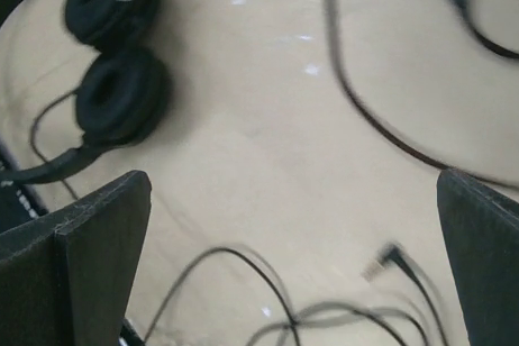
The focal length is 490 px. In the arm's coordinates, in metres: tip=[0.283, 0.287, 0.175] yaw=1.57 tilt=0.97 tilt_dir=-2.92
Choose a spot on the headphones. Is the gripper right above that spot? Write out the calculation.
Headphones: pixel (111, 6)
Spot straight below the gripper: (375, 162)
Gap right in the picture ≈ -0.149 m
Gap up in the picture ≈ 0.094 m
Picture right, in the arm's axes = (cos(yaw), sin(yaw)) = (cos(1.57), sin(1.57)) = (0.001, 1.000)
Picture up, in the arm's axes = (-sin(yaw), cos(yaw)) = (-1.000, 0.001)
Move = gap right × picture right + gap up × picture up = -0.149 × (0.001, 1.000) + 0.094 × (-1.000, 0.001) = (-0.094, -0.149) m
New position = tip + move = (0.283, 0.287) + (-0.094, -0.149) = (0.189, 0.138) m
Distance to move = √((-0.094)² + (-0.149)²) = 0.176 m
Lined up (within 0.02 m)? 0.176 ≥ 0.02, so no
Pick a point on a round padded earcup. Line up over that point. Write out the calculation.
Round padded earcup: pixel (121, 84)
Spot straight below the gripper: (375, 162)
Gap right in the picture ≈ -0.152 m
Gap up in the picture ≈ 0.048 m
Picture right, in the arm's axes = (cos(yaw), sin(yaw)) = (cos(1.57), sin(1.57)) = (0.001, 1.000)
Picture up, in the arm's axes = (-sin(yaw), cos(yaw)) = (-1.000, 0.001)
Move = gap right × picture right + gap up × picture up = -0.152 × (0.001, 1.000) + 0.048 × (-1.000, 0.001) = (-0.048, -0.152) m
New position = tip + move = (0.283, 0.287) + (-0.048, -0.152) = (0.235, 0.135) m
Distance to move = √((-0.048)² + (-0.152)²) = 0.159 m
Lined up to begin with (within 0.02 m)? 0.159 ≥ 0.02, so no
